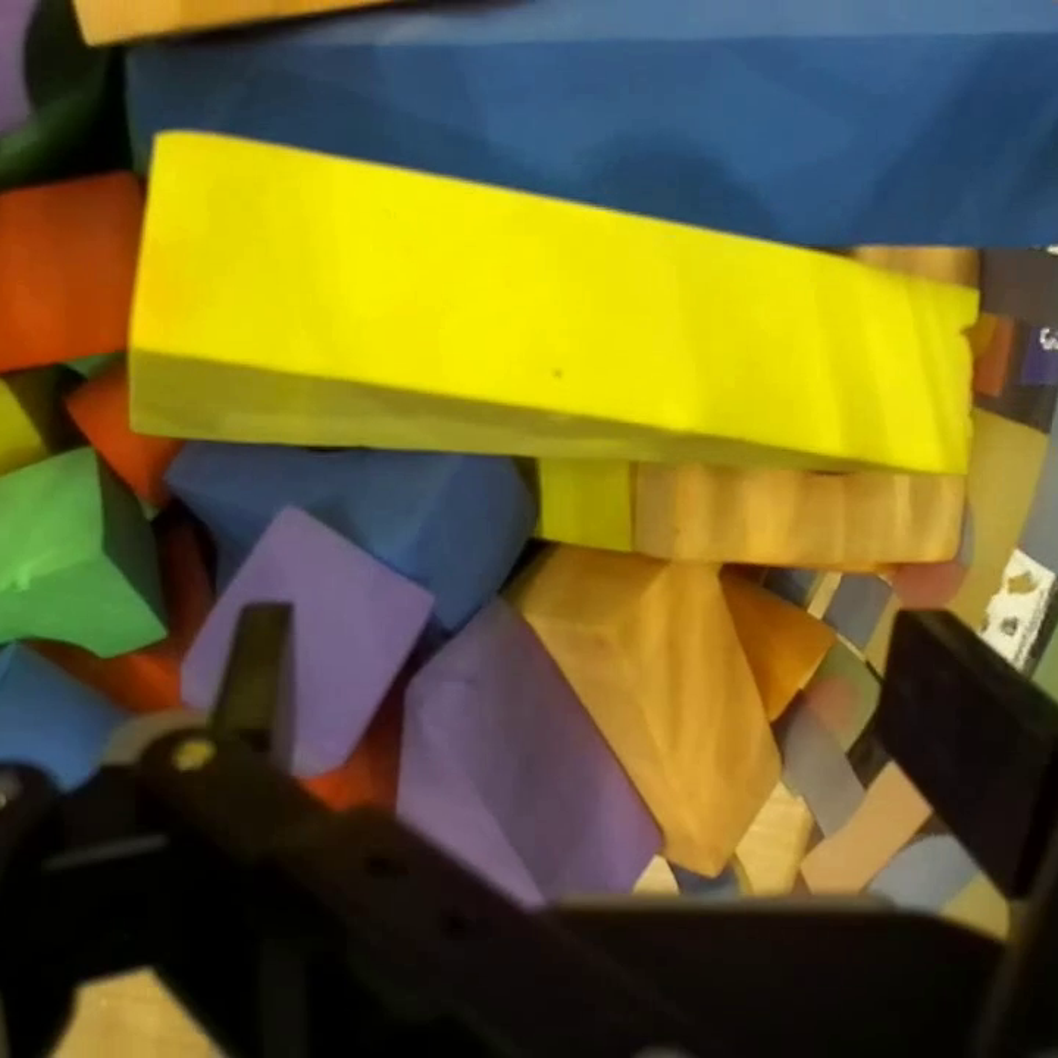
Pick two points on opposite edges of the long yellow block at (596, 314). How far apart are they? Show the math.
Real size ≈ 15.0 cm
Endpoints: (135, 281), (967, 341)
Size in the image = sqrt((967 - 135)^2 + (341 - 281)^2) = 834 px
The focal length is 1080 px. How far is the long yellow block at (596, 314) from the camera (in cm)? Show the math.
Depth = focal length * real size / size in the image = 1080 * 15.0 / 834 = 19.4 cm
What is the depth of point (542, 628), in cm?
24.4
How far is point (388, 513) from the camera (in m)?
0.22
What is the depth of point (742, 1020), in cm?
8.2
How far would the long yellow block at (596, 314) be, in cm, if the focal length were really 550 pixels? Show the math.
Depth = focal length * real size / size in the image = 550 * 15.0 / 834 = 9.9 cm
